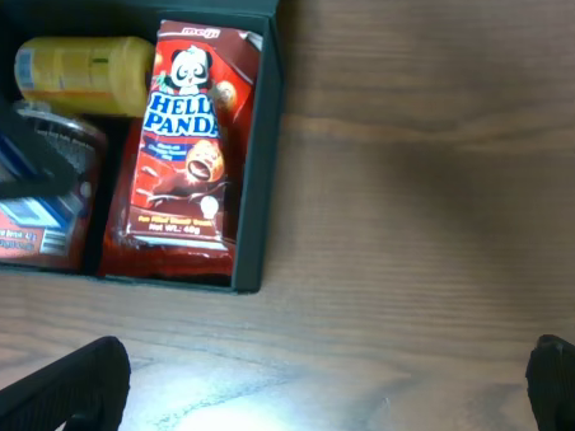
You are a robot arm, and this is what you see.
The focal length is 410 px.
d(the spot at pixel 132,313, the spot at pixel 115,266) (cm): 4.9
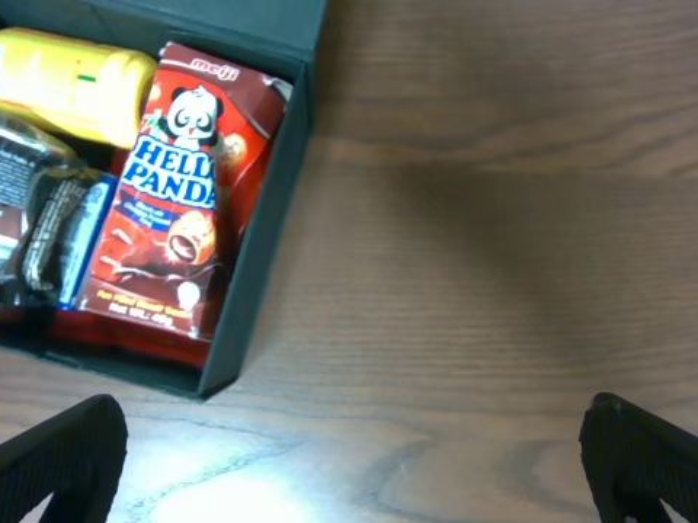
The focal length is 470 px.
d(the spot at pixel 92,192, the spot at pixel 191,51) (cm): 9.1
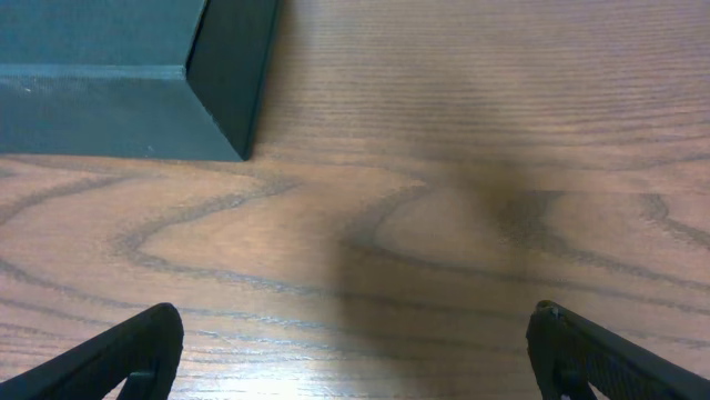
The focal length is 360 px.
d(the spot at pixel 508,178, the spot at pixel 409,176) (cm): 6.0
